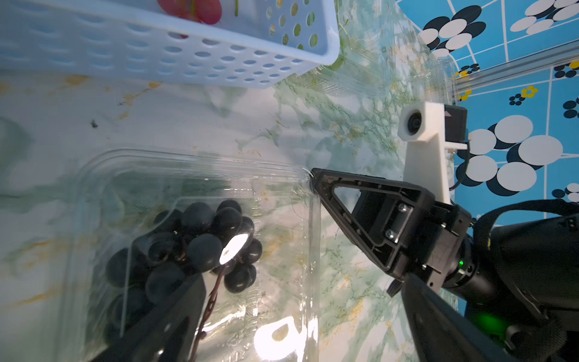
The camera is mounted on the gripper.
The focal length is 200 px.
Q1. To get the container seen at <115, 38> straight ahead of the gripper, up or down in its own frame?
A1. up

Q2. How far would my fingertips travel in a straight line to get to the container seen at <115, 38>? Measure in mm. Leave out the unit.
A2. 132

